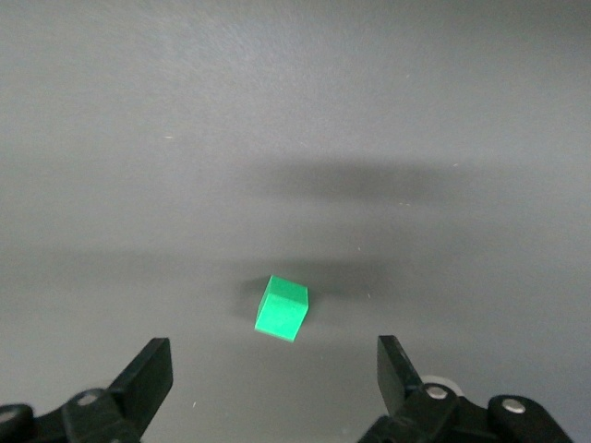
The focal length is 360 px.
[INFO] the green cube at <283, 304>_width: 1.4 inches
